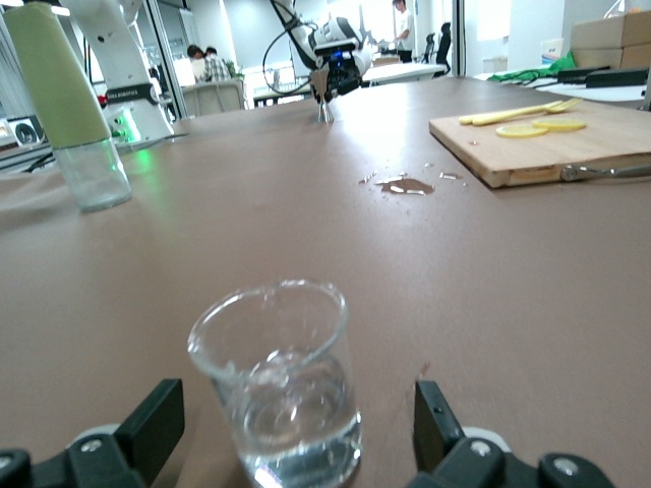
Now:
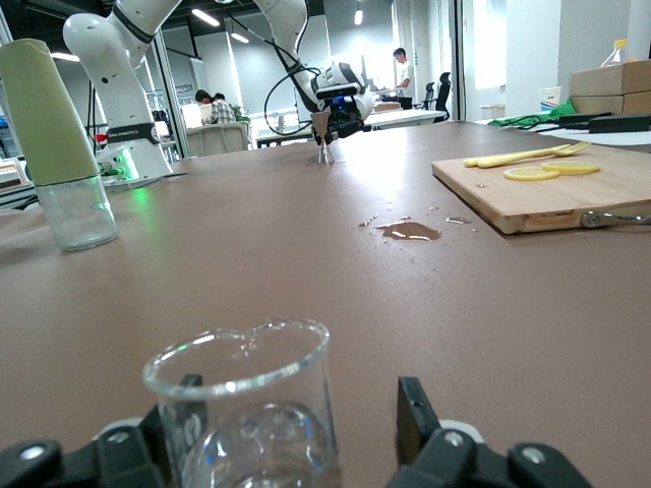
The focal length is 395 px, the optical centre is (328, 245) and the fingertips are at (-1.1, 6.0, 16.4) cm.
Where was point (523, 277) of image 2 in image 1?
[504, 224]
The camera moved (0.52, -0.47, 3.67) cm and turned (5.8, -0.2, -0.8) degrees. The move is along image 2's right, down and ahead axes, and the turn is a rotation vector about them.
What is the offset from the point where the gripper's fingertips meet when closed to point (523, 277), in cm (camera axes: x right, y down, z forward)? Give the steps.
In image 1: (504, 224)
Lens distortion: small
Corrected for the turn = (504, 224) rotated by (-5.8, 0.2, 0.8) degrees = (506, 266)
Shift in x = 506 − 523 = -17 px
Pixels from centre = 506 − 328 = 178 px
Depth = (focal length × move right − pixels from centre × move ahead) ÷ shift = (395 × 0.52 − 178 × 3.67) ÷ (-17) = (205.4 − 653.26) ÷ (-17) = -447.86 ÷ (-17) = 26.3 cm
Right of the camera ≈ 13.2 cm
Down from the camera ≈ 2.1 cm
Offset = (right, down, depth) − fingertips = (13.2, 2.1, 26.3) − (-1.1, 6.0, 16.4) = (14.3, -3.9, 9.9) cm
Between the fingers? no
